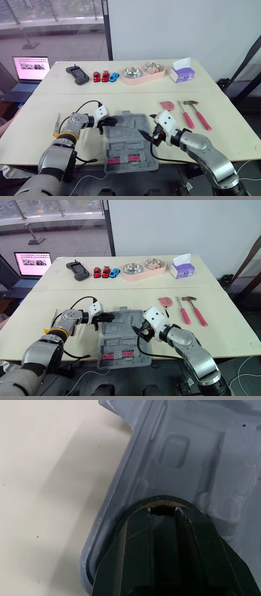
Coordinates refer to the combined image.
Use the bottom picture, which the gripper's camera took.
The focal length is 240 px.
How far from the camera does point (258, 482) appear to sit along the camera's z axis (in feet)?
0.351

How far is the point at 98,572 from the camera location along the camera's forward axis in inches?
2.57

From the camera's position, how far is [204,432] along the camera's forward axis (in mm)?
122

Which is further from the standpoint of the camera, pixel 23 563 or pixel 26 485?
pixel 26 485

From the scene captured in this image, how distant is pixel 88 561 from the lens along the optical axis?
0.290 feet

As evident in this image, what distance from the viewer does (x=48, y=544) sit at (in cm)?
11.4

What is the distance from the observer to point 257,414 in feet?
0.405

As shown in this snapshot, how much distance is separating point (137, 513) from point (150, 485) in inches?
0.90

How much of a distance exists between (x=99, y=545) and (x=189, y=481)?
0.051 m

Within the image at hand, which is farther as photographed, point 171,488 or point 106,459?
point 106,459

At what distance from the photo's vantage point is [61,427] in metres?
0.149

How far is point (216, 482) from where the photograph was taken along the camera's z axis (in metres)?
0.108

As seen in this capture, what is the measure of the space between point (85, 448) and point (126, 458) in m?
0.040

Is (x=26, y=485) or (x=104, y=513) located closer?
(x=104, y=513)

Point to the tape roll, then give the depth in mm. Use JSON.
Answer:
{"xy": [159, 501], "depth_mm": 98}

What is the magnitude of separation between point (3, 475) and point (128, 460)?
7.7cm

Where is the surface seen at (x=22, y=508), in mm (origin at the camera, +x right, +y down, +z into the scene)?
(-57, 5, 126)

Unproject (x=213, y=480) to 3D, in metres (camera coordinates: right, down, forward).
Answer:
(0.039, -0.008, 0.109)
